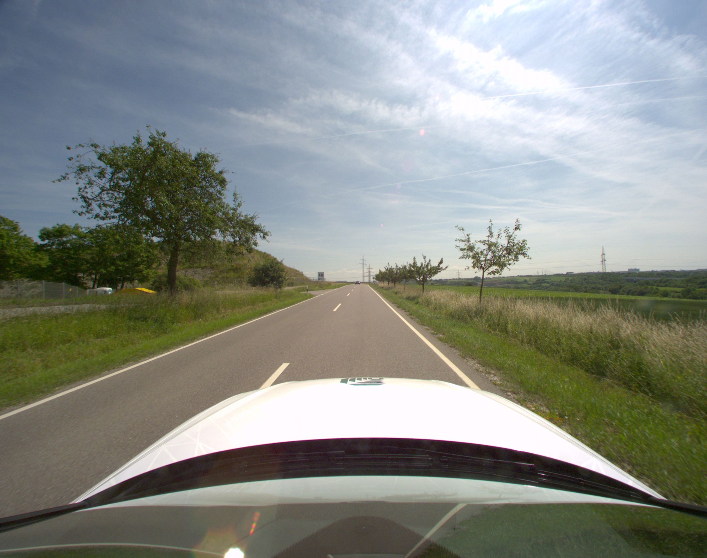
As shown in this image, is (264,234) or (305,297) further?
(305,297)

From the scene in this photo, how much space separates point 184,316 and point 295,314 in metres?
4.37

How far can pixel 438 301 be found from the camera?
50.4 feet

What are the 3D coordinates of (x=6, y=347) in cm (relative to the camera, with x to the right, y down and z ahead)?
(-720, 142, 541)

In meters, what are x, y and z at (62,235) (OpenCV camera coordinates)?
(-40.36, -5.69, 36.06)

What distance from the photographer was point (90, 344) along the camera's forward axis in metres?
6.58

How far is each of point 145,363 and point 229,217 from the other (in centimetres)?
935

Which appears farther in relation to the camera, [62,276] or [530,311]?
[62,276]

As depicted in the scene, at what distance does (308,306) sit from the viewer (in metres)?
16.0

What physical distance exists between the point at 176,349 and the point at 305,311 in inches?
279

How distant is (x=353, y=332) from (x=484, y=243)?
8.18 meters

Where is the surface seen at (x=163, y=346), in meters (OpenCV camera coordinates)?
(-4.80, 1.68, 6.49)

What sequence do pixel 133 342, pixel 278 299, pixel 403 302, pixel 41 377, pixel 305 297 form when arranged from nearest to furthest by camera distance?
pixel 41 377
pixel 133 342
pixel 403 302
pixel 278 299
pixel 305 297

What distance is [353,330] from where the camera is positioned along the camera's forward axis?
8.01 m

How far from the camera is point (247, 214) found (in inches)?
585

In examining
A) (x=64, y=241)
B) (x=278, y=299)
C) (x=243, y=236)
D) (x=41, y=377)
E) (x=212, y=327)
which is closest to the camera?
(x=41, y=377)

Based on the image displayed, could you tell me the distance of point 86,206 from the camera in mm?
8802

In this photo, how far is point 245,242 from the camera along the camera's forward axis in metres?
12.5

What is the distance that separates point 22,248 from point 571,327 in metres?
66.1

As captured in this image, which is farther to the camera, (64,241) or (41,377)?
(64,241)

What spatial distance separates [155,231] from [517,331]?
12.6m

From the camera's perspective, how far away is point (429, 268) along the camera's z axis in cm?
2497

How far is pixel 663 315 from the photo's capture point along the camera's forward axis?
11732 mm
